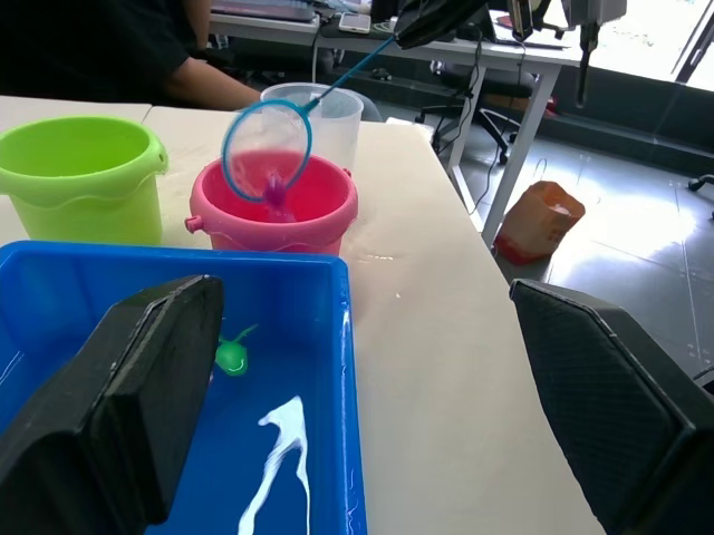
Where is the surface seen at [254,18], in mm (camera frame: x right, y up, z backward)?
(-234, 590, -1017)

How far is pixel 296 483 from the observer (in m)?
0.20

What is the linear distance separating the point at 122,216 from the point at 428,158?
0.36m

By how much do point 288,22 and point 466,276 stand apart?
0.90 meters

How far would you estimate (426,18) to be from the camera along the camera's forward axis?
0.30 m

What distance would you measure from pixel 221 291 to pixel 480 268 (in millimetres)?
320

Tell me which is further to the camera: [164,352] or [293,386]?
[293,386]

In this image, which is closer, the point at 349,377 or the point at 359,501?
the point at 359,501

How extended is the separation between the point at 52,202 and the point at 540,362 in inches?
11.67

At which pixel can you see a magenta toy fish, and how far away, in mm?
[273, 188], 291 mm

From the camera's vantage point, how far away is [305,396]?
0.24 metres

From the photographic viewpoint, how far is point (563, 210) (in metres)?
1.46

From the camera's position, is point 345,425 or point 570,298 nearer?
point 570,298

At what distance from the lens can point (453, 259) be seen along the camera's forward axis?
0.39 m

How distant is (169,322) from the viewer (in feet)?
0.23

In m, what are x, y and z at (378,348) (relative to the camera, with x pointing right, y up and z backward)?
(0.016, -0.053, -0.297)

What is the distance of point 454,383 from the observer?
0.28 m

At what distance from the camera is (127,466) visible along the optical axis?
0.06 m
